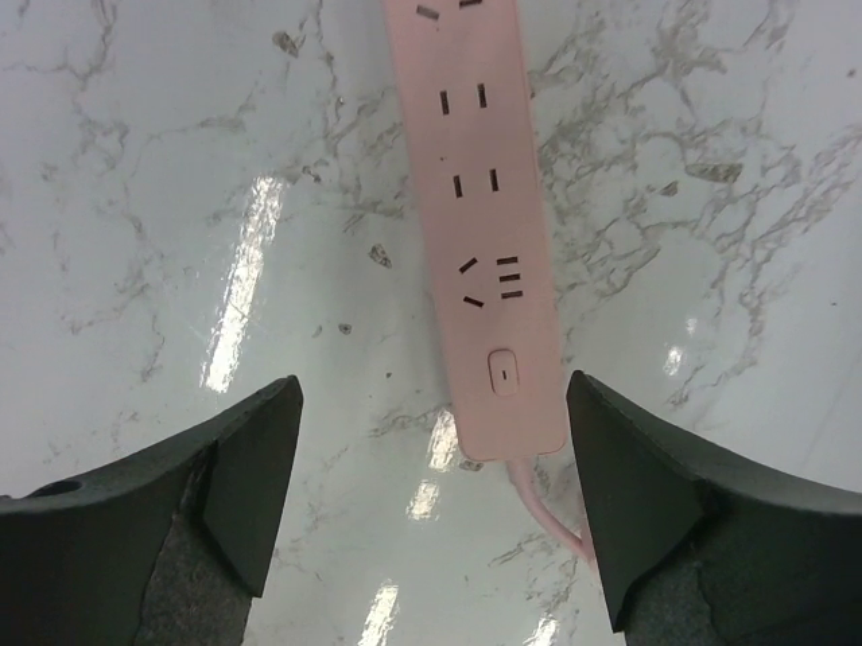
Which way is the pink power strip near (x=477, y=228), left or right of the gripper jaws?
Right.
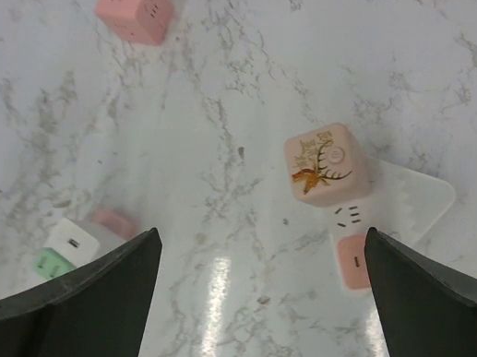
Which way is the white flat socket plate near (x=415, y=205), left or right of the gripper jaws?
Right.
